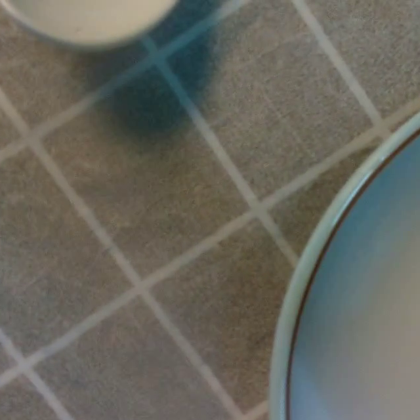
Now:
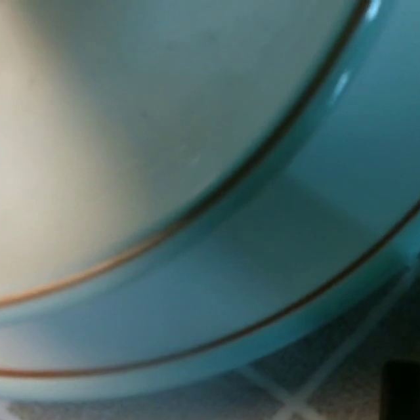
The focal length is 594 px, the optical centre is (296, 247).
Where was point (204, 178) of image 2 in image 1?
out of view
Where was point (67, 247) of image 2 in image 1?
out of view
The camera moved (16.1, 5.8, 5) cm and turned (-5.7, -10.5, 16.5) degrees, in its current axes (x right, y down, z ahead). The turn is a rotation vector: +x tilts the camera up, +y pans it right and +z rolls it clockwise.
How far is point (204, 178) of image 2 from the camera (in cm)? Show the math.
Same point in image 1: out of view, so can't triangulate
Estimated depth ≈ 10.2 cm
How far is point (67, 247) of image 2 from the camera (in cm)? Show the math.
Same point in image 1: out of view, so can't triangulate
Estimated depth ≈ 10.6 cm
